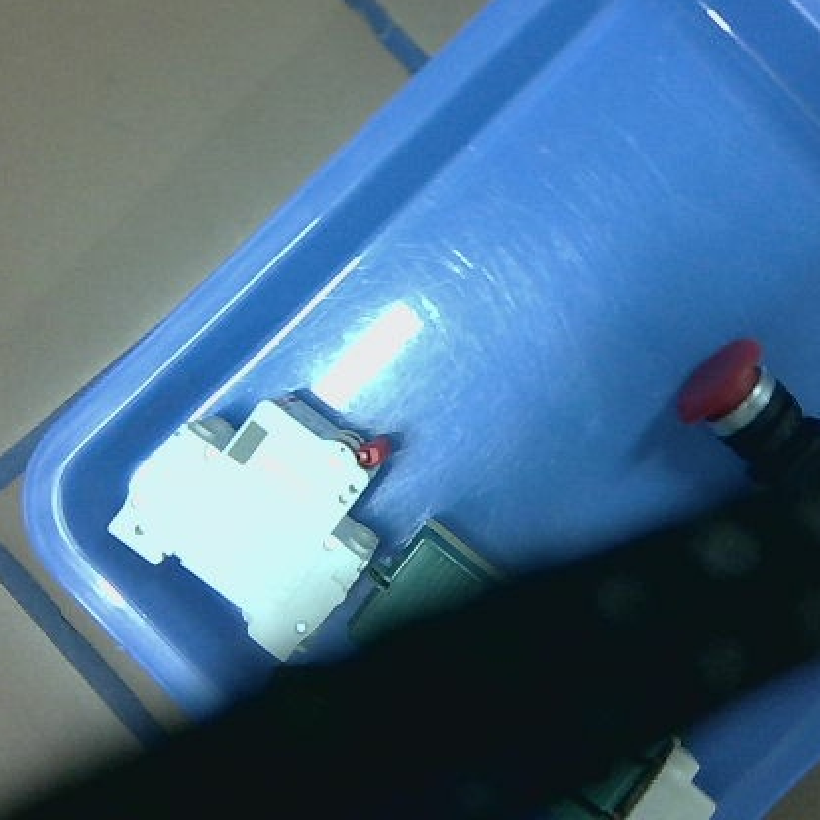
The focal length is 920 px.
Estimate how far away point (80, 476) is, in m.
0.301
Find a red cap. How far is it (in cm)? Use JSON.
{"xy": [723, 383], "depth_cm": 29.9}
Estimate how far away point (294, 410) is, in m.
0.305
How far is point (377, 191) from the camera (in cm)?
30.9
